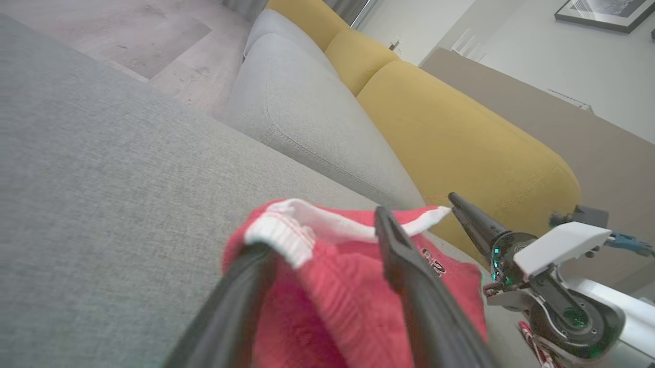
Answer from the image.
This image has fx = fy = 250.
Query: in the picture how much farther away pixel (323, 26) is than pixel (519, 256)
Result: 208.0 centimetres
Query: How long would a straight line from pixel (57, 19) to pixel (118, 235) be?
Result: 119.7 centimetres
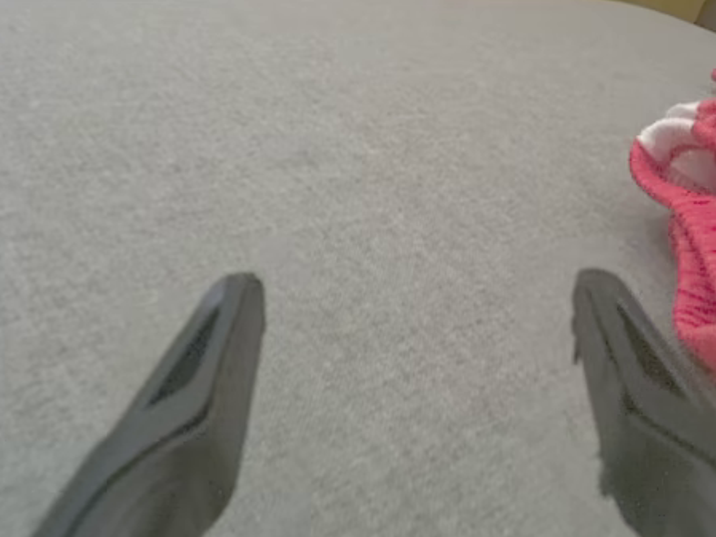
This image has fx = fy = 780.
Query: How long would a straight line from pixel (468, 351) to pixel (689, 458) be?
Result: 10.0 centimetres
